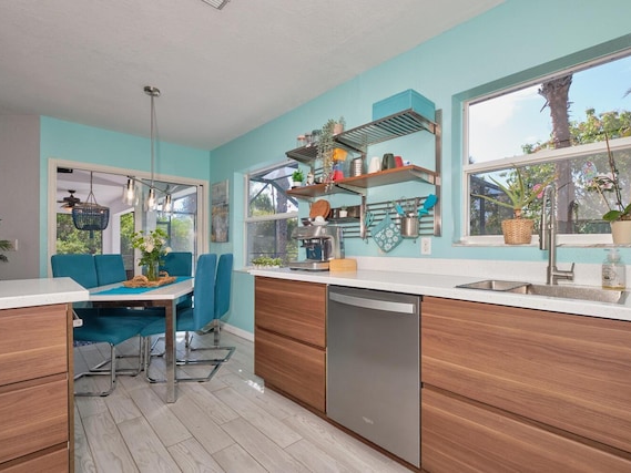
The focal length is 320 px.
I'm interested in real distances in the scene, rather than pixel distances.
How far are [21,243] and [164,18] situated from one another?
2838 millimetres

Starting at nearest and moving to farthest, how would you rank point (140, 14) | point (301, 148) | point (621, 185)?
point (621, 185) → point (140, 14) → point (301, 148)

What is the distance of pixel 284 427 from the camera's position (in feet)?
6.25

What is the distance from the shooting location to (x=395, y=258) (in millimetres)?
2237

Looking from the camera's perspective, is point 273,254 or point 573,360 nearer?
point 573,360

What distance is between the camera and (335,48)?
7.25 ft

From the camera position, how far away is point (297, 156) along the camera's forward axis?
287cm

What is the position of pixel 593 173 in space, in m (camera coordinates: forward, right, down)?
(1.56, 1.39, -0.32)

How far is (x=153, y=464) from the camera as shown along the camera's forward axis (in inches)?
63.4

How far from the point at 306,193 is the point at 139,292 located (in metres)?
1.49

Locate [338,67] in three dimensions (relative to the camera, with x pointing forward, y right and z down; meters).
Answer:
(2.44, 0.18, -1.28)

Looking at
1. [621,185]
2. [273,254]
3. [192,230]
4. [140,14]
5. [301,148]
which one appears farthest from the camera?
[192,230]

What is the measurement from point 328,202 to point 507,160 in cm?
138

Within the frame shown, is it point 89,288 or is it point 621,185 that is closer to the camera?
point 621,185

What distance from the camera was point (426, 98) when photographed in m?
2.08

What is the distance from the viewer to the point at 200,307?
2.53 m

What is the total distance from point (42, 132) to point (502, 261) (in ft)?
14.3

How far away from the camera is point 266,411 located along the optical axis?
6.84ft

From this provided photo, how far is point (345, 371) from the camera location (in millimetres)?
1773

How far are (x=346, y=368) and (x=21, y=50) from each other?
3.00m

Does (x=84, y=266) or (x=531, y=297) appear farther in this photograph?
(x=84, y=266)

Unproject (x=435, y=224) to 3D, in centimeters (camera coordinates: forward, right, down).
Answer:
(202, 76, -8)

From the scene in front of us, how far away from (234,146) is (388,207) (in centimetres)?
258
